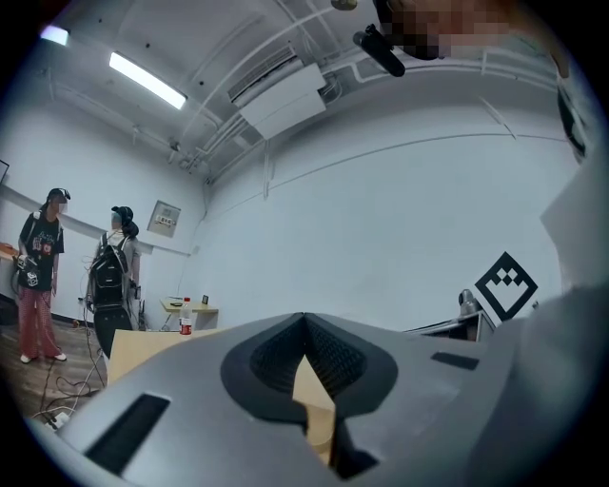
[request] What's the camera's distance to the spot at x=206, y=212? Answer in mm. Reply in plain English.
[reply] From where the picture was taken, the spot at x=206, y=212 is about 2617mm away.
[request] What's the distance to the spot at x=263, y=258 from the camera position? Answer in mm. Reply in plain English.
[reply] The range from the camera to the spot at x=263, y=258 is 1373mm.
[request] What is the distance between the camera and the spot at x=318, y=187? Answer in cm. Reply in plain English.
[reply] The z-distance from the camera to the spot at x=318, y=187 is 125.1cm.
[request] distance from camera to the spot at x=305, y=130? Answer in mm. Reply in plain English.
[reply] The estimated depth of the spot at x=305, y=130 from the camera is 1673mm.
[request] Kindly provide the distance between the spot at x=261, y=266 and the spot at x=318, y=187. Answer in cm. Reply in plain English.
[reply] The distance separating the spot at x=261, y=266 and the spot at x=318, y=187 is roughly 92.0cm.
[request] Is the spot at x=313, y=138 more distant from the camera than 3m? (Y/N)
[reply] N
